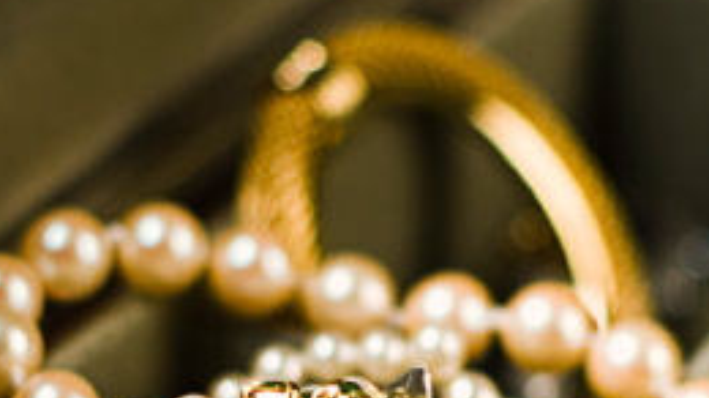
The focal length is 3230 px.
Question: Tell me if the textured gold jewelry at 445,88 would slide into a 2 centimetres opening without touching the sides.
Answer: No

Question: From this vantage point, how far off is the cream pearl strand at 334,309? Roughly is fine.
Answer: 35 centimetres

